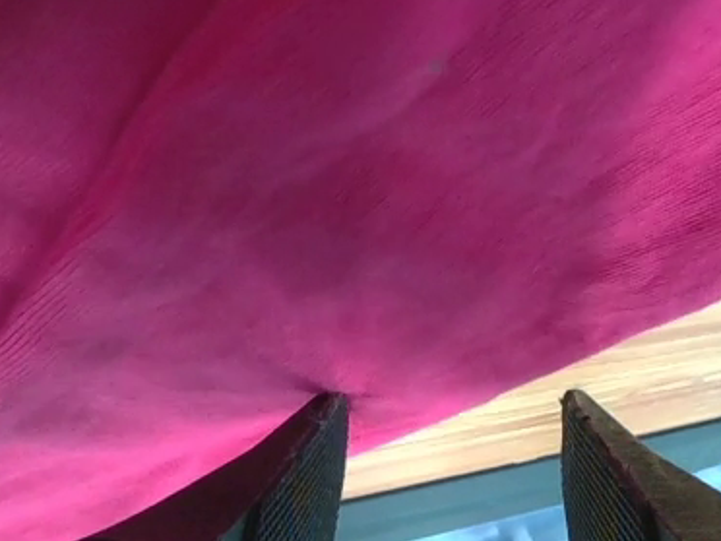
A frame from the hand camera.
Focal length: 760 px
(1) Work out which of pixel column 334, row 355 and pixel column 282, row 154 is closer to the camera.
Solution: pixel column 282, row 154
(2) Work out which of pixel column 287, row 464 and pixel column 425, row 309 is closer to the camera.
Solution: pixel column 287, row 464
(3) Work out which of pixel column 421, row 433 and pixel column 479, row 247 is closer to the camera.
Solution: pixel column 479, row 247
(4) How far does pixel column 311, row 334 lie from the point of view of this shot in centimeters? Digits only.
Solution: 12.0
